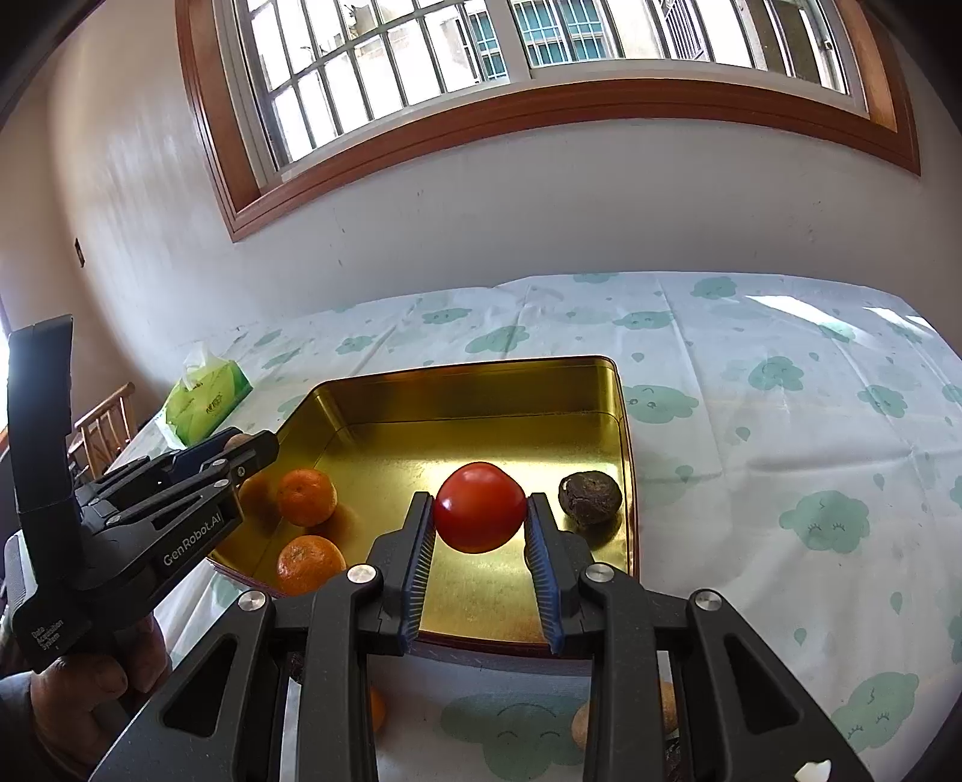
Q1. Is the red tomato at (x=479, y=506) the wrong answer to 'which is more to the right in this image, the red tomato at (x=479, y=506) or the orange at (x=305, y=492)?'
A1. no

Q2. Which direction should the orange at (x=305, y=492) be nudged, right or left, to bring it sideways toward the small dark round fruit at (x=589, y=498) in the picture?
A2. right

